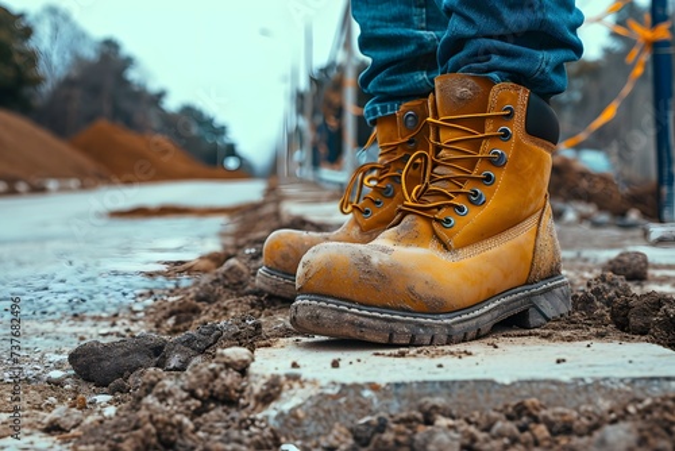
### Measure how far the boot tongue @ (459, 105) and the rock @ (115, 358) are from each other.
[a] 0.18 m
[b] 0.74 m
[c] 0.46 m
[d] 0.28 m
c

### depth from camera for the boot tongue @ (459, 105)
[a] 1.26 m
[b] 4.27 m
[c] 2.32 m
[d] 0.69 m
a

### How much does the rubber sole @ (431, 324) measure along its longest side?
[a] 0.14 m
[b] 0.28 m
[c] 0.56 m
b

